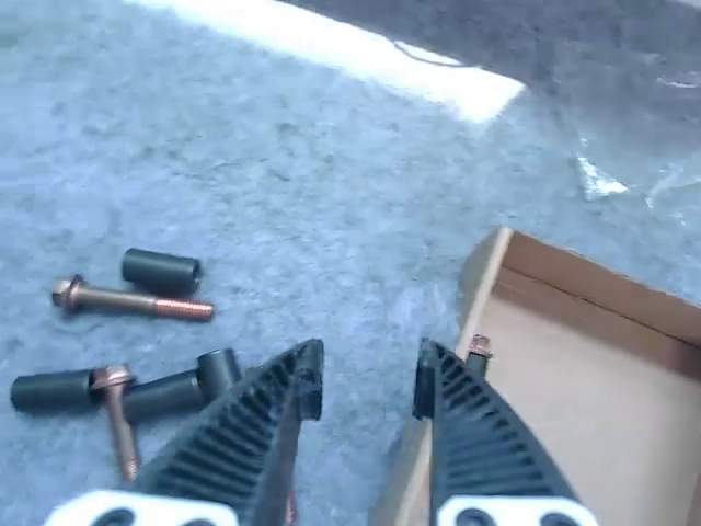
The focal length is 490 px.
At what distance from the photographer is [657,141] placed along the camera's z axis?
293 millimetres

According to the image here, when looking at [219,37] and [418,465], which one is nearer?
[418,465]

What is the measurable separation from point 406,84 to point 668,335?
0.663 feet

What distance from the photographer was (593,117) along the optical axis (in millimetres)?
297

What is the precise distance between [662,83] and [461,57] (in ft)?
0.410

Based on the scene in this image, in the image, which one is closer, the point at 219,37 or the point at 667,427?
the point at 667,427

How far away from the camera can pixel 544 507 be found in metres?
0.074

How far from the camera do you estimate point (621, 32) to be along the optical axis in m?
0.314

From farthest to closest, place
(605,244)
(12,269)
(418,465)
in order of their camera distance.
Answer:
(605,244), (12,269), (418,465)

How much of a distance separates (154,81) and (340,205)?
0.128 metres

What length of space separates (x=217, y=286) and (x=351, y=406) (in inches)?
3.63

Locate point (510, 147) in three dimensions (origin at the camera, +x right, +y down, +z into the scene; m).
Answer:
(0.086, -0.068, 0.289)

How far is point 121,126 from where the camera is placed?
0.274 metres

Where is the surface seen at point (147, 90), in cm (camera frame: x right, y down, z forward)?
(-12.2, -9.8, 28.0)

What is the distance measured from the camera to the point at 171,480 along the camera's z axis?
0.081 m

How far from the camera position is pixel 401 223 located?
0.896ft

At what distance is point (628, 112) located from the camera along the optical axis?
0.298m
